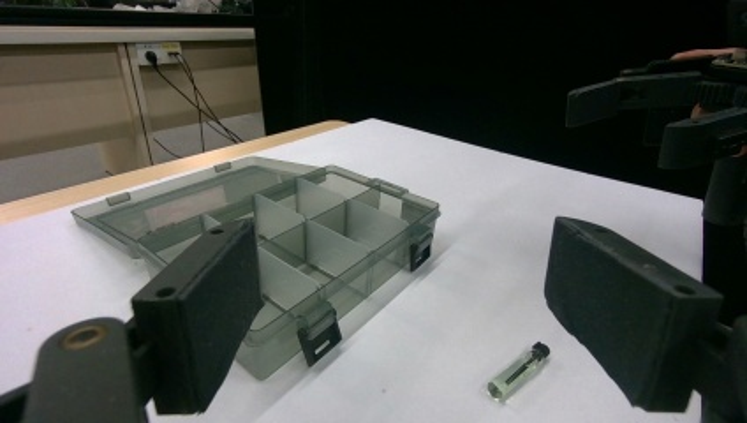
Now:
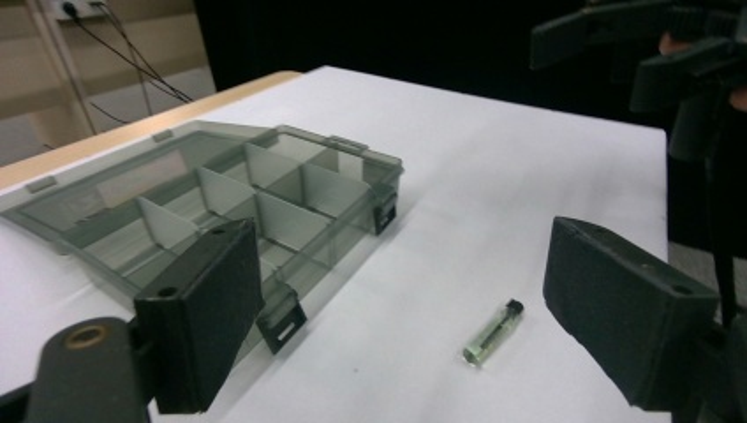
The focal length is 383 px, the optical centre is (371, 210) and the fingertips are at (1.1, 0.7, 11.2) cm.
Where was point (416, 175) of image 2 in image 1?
[451, 221]
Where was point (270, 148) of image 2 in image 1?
[319, 184]
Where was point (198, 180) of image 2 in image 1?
[253, 206]
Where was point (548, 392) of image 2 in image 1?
out of view
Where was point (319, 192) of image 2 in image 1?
[361, 227]
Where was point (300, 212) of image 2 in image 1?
[342, 240]
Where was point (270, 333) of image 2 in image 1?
[308, 346]
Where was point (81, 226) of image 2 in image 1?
[151, 236]
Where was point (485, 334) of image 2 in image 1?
[511, 371]
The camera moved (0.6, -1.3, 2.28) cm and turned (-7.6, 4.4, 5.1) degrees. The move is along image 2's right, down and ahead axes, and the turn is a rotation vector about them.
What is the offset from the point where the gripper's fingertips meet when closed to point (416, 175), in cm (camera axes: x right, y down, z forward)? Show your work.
Match in image 1: (451, 221)
Lens distortion: small
Without the rotation = (451, 221) rotated by (7.6, -4.4, -5.1) degrees = (420, 164)
Parallax in y = 164 - 175 = -11 px
Pixels from centre = 164 - 210 = -46 px
Depth = (focal length × move down - pixels from centre × move ahead) / parallax = (383 × (-1.3) - (-46) × 2.28) / (-11) = (-497.9 - (-104.88)) / (-11) = -393.02 / (-11) = 35.7 cm
Right of the camera = (x - centre x) × depth / focal length = (416 - 371) × 35.7 / 383 = 4.2 cm
Down from the camera = (y - centre y) × depth / focal length = (175 - 210) × 35.7 / 383 = -3.3 cm
Offset = (right, down, depth) - fingertips = (4.2, -3.3, 35.7) - (1.1, 0.7, 11.2) = (3.1, -4.0, 24.5) cm
Between the fingers? no
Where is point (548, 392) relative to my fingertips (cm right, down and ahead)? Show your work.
Match in image 1: out of view, so can't triangulate
Depth ≈ 19.1 cm
Right of the camera = (x - centre x) × depth / focal length = (548 - 371) × 19.1 / 383 = 8.8 cm
Down from the camera = (y - centre y) × depth / focal length = (392 - 210) × 19.1 / 383 = 9.1 cm
Offset = (right, down, depth) - fingertips = (8.8, 9.1, 19.1) - (1.1, 0.7, 11.2) = (7.7, 8.4, 7.9) cm
Between the fingers? no
